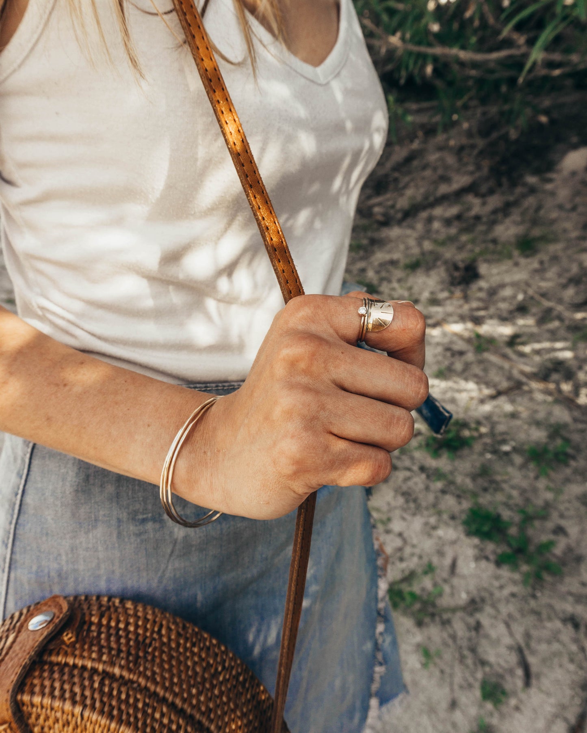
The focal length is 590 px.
The thin hammered bangle at pixel (171, 467) and the stacked gold ring at pixel (374, 316) are 11.1cm apart.
The longest visible dimension of the stacked gold ring at pixel (374, 316) is 1.9cm.
The thin hammered bangle at pixel (171, 467) is at a depth of 26.1cm.
